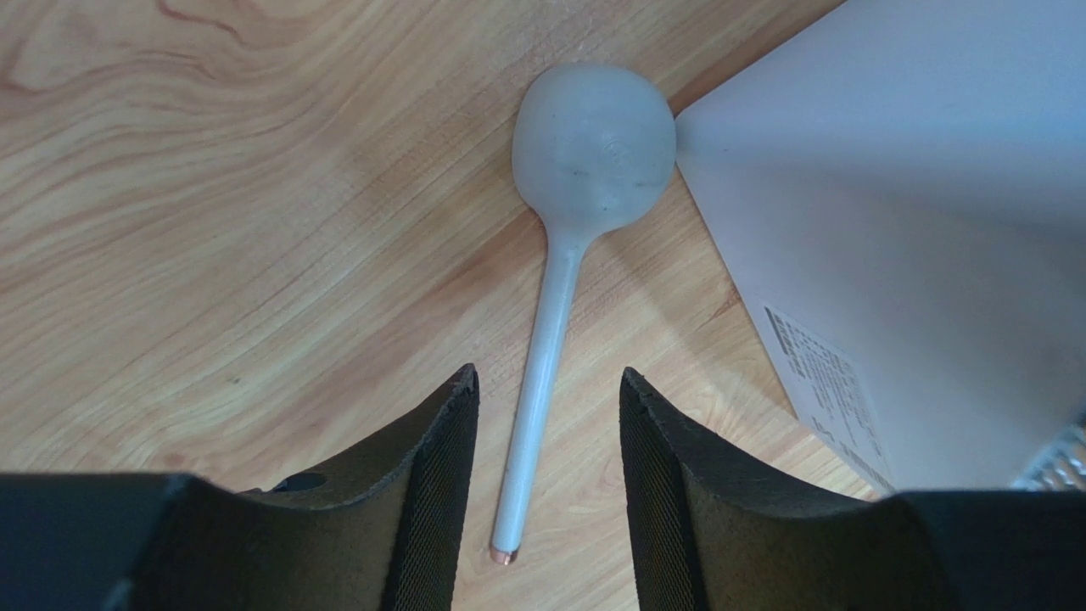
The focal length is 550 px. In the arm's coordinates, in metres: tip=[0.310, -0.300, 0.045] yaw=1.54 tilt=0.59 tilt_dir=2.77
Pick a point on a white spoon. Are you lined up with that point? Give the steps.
White spoon: pixel (594, 134)
Where the gripper would land: (524, 332)
Gap right in the picture ≈ 0.014 m
Gap up in the picture ≈ 0.063 m
Picture right, in the arm's axes = (cos(yaw), sin(yaw)) = (cos(1.54), sin(1.54)) = (0.031, 1.000)
Picture up, in the arm's axes = (-sin(yaw), cos(yaw)) = (-1.000, 0.031)
Move = gap right × picture right + gap up × picture up = 0.014 × (0.031, 1.000) + 0.063 × (-1.000, 0.031) = (-0.063, 0.016) m
New position = tip + move = (0.310, -0.300) + (-0.063, 0.016) = (0.247, -0.284) m
Distance to move = √((-0.063)² + 0.016²) = 0.065 m
Lined up (within 0.02 m)? 0.065 ≥ 0.02, so no
